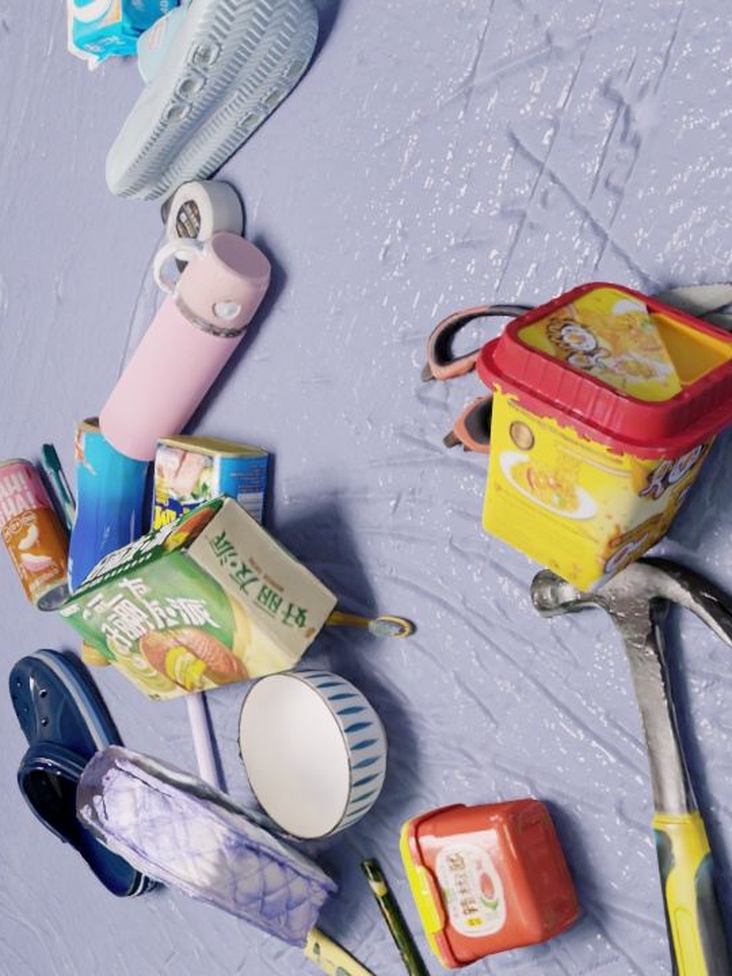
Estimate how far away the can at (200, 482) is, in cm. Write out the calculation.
Edge pixels: (152, 481), (268, 481)
Physical size across the line of sight ~ 9.0 cm
Apparent size = 268 - 152 = 116 px
Focal length ~ 1240 px
Distance = focal length * physical size / apparent size = 1240 * 9.0 / 116 = 96.2 cm
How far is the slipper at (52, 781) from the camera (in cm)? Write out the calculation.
Edge pixels: (52, 649), (110, 892)
Physical size across the line of sight ~ 23.0 cm
Apparent size = sqrt((110 - 52)**2 + (892 - 649)**2) = 250 px
Distance = focal length * physical size / apparent size = 1240 * 23.0 / 250 = 114.1 cm
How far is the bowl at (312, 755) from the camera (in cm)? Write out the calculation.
Edge pixels: (312, 670), (312, 840)
Physical size across the line of sight ~ 12.0 cm
Apparent size = 840 - 670 = 170 px
Distance = focal length * physical size / apparent size = 1240 * 12.0 / 170 = 87.5 cm
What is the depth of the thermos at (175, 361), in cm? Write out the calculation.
Edge pixels: (232, 233), (122, 454)
Physical size across the line of sight ~ 19.2 cm
Apparent size = sqrt((232 - 122)**2 + (454 - 233)**2) = 247 px
Distance = focal length * physical size / apparent size = 1240 * 19.2 / 247 = 96.4 cm
